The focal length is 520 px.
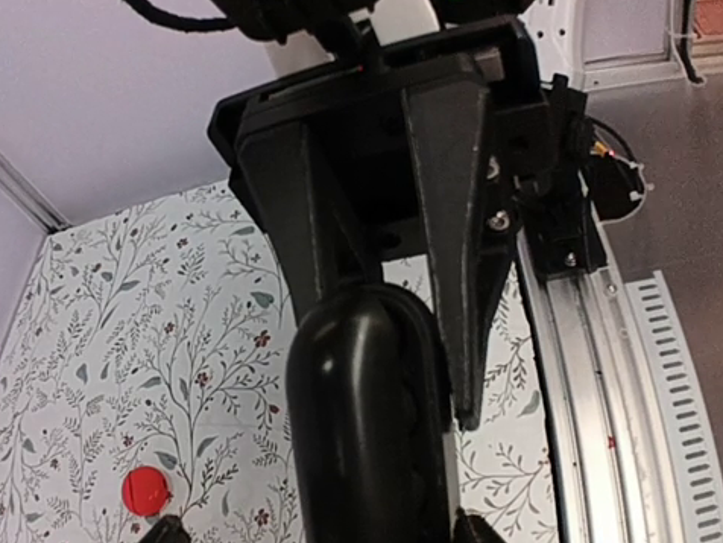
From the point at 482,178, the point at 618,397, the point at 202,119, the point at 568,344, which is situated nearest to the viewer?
the point at 482,178

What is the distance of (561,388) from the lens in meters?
0.39

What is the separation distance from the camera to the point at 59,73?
0.59m

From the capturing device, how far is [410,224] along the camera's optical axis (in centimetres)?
16.3

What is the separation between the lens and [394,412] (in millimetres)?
90

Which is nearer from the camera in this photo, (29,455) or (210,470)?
(210,470)

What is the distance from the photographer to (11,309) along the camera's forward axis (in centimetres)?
68.3

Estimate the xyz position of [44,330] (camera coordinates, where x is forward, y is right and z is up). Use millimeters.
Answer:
(625, -439, -82)

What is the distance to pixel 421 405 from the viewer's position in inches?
3.75

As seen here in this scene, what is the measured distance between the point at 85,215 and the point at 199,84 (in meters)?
0.36

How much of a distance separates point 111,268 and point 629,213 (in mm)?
638

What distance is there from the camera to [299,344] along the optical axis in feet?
0.30

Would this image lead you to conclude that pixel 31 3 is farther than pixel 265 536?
Yes

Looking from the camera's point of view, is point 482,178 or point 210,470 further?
point 210,470

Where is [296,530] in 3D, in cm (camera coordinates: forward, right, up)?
(38.6, -5.0, -21.1)

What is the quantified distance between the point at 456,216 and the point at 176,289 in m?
0.54

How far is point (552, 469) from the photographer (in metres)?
0.36

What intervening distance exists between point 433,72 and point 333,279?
5.8cm

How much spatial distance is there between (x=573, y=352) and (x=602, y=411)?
0.06m

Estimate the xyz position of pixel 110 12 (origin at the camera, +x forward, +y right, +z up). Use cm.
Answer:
(52.9, -30.2, 32.0)

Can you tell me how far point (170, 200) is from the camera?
0.70 metres

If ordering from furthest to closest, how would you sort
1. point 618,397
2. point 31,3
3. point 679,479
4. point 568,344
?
point 31,3
point 568,344
point 618,397
point 679,479

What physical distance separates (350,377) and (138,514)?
444mm
